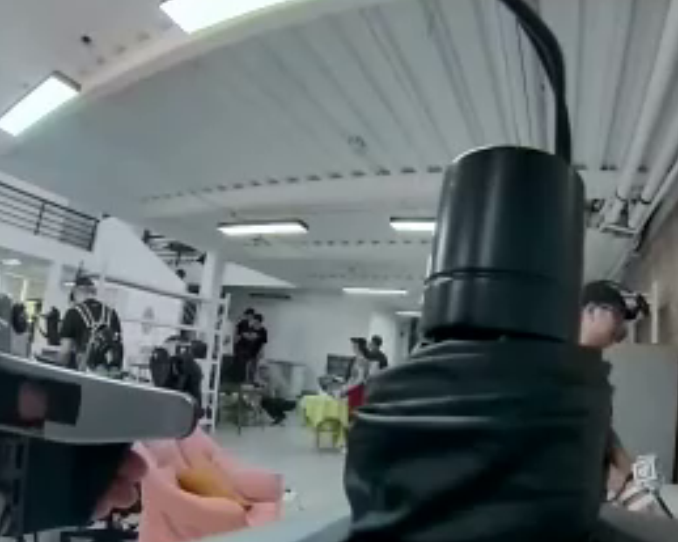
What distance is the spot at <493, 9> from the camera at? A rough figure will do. 1.6 meters.
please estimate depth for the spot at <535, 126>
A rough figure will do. 2.3 meters.
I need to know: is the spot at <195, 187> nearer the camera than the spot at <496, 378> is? Nope.
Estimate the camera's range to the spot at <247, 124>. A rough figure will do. 3.1 meters.
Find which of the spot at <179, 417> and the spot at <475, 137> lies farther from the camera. The spot at <475, 137>.
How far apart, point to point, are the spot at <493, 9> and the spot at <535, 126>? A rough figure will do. 1.0 meters.
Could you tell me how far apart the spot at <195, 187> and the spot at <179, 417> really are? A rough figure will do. 4.6 meters.
